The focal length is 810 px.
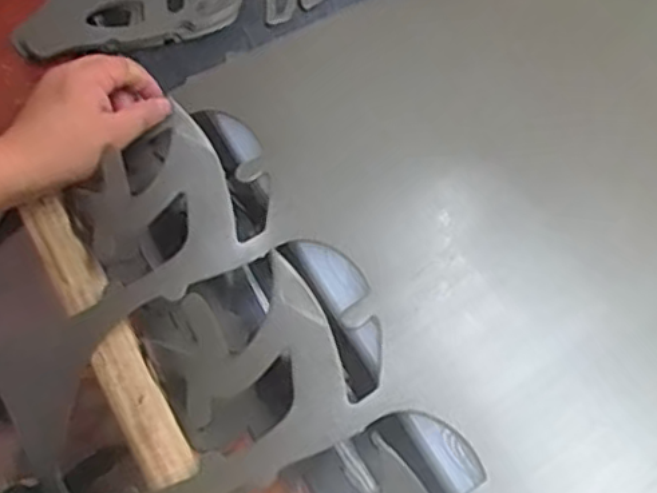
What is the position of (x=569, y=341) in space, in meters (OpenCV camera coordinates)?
(0.145, 0.057, 0.490)

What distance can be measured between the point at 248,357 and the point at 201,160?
130mm

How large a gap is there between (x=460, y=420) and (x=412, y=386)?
0.108 feet

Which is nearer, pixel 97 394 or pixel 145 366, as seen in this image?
pixel 145 366

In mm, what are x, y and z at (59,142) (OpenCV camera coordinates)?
(-173, -67, 517)

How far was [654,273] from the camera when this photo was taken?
0.506 m

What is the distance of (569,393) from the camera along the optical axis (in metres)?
0.477

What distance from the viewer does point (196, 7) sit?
0.645m

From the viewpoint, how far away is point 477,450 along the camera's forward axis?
0.463m

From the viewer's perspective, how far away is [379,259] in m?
0.521

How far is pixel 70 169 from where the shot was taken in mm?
525

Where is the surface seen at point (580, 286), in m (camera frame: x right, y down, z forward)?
(0.156, 0.025, 0.503)

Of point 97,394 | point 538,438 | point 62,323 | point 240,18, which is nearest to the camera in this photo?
point 538,438

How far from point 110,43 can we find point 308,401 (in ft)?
1.098

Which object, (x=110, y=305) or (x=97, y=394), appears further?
(x=97, y=394)

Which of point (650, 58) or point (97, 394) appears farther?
point (97, 394)

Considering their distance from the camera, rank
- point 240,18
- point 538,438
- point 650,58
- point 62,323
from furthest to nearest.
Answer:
point 240,18
point 650,58
point 62,323
point 538,438

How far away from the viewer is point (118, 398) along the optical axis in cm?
49.8

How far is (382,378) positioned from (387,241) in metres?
0.093

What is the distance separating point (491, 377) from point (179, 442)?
19.0 centimetres

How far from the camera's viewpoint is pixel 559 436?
0.466 metres

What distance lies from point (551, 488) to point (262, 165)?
26.9 centimetres

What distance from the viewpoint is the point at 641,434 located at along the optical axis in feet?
1.530
